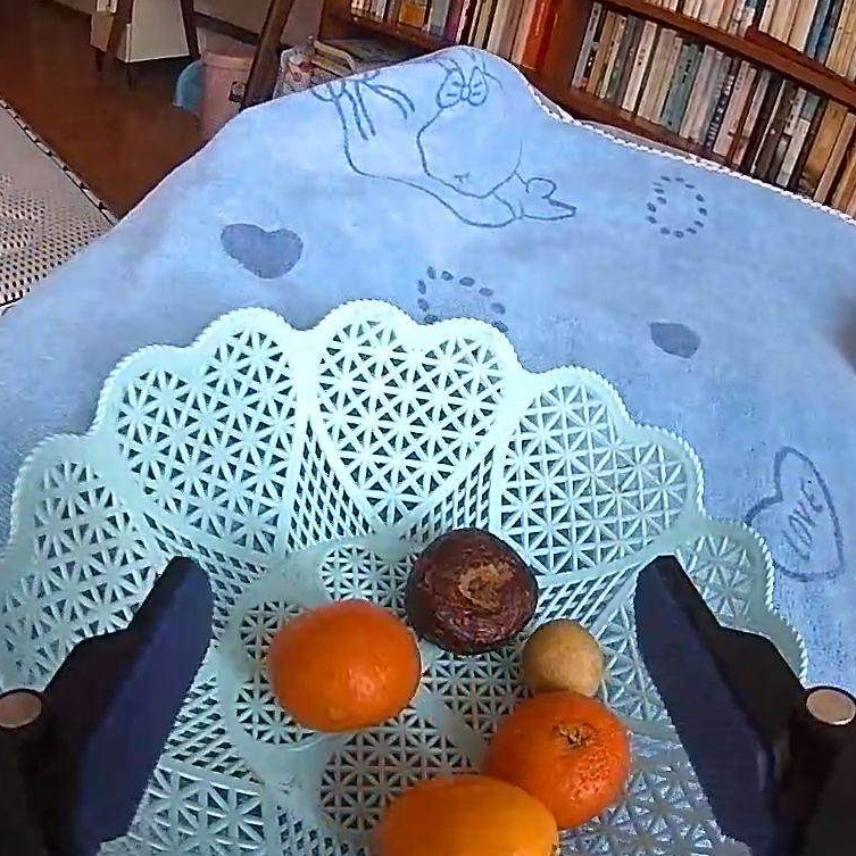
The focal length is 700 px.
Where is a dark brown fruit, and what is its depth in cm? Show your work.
Position in the image: (472, 595)
Endpoints: (413, 564), (527, 621)
Size in the image = sqrt((527 - 413)^2 + (621 - 564)^2) = 127 px
Physical size ≈ 3.8 cm
Distance from the camera = focal length * physical size / size in the image = 700 * 3.8 / 127 = 20.9 cm
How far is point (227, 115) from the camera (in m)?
2.27
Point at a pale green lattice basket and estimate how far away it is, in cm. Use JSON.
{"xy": [264, 450], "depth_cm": 22.1}
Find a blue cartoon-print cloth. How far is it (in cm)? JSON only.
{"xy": [428, 184], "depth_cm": 37.5}
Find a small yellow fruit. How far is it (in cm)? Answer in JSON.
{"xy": [561, 656], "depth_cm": 19.0}
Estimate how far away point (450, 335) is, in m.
0.24
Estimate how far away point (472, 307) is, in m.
0.34
